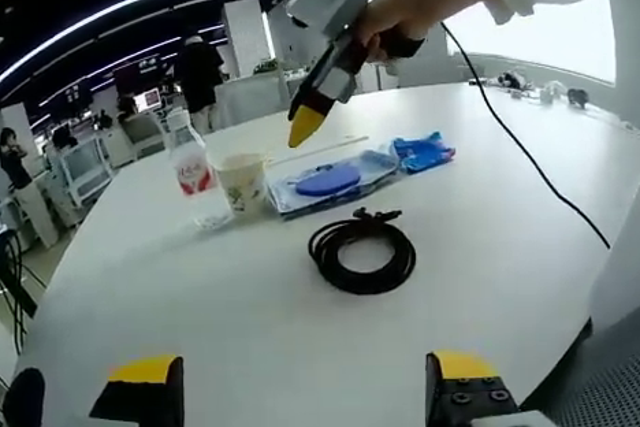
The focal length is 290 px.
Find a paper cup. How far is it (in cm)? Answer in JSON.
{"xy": [238, 173], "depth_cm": 37.4}
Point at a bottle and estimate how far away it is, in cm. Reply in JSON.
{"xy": [188, 151], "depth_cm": 35.1}
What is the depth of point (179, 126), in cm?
33.9
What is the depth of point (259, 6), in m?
4.57
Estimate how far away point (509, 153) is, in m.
0.46
